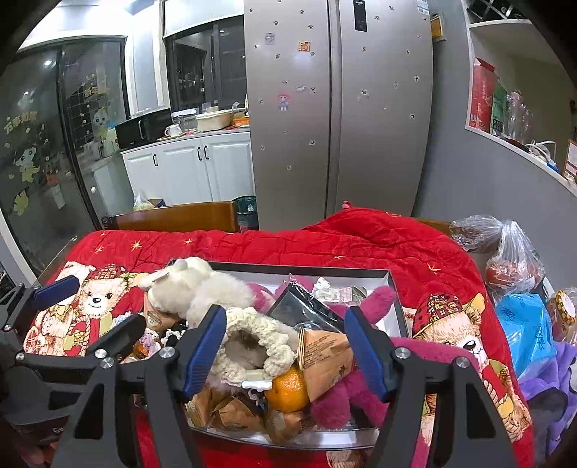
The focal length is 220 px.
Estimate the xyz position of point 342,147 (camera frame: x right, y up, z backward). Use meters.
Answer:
(0.275, 0.482, -0.945)

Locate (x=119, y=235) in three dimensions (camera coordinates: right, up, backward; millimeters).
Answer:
(-387, 30, -418)

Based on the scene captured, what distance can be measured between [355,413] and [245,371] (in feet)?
0.395

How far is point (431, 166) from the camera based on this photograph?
0.894 m

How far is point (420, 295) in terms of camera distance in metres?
0.258

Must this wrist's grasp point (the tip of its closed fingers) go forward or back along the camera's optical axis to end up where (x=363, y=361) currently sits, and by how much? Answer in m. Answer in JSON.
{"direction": "back", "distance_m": 0.044}

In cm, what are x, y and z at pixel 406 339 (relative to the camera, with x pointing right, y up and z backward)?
(11.4, -8.5, -17.2)

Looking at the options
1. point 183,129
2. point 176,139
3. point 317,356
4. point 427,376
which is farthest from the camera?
point 183,129

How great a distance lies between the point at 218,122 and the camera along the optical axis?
1.372 m

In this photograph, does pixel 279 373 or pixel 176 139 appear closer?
pixel 279 373

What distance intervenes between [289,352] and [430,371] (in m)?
0.093

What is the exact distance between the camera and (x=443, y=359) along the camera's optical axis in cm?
14.4

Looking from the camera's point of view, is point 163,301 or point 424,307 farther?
point 424,307

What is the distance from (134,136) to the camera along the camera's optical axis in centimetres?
134.7

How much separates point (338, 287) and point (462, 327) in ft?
0.598

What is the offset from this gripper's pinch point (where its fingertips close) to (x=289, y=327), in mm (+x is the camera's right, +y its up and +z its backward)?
(3, -23, -31)

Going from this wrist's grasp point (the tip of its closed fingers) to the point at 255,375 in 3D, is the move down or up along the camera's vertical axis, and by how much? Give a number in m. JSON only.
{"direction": "down", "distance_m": 0.052}

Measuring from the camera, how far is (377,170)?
98.3cm

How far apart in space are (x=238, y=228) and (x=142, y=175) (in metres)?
1.695

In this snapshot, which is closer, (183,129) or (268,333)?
(268,333)

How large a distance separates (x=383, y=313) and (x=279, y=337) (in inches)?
4.28

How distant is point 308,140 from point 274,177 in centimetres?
25.9

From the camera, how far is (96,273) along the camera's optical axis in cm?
32.2

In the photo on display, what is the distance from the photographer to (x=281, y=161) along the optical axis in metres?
1.037

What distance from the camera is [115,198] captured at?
65.30 inches

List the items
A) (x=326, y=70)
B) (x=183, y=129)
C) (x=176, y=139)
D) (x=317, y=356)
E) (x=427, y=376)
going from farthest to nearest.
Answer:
(x=183, y=129) > (x=176, y=139) > (x=326, y=70) > (x=317, y=356) > (x=427, y=376)

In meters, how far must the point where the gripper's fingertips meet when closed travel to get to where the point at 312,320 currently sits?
0.045
